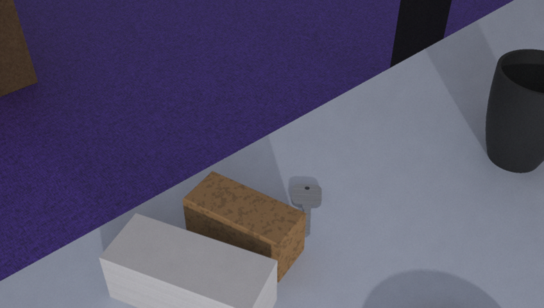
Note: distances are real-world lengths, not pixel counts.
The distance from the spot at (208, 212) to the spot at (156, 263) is 5 centimetres.
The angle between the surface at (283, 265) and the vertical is 0 degrees.
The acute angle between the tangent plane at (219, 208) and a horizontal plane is 0 degrees.
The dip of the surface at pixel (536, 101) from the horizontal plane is 89 degrees.
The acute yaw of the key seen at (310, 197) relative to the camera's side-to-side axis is 86 degrees.
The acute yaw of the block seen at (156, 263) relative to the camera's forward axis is 67 degrees.
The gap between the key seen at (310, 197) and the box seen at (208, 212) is 1 centimetre.
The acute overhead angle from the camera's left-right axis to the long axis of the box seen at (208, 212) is 32 degrees.
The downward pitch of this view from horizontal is 40 degrees.
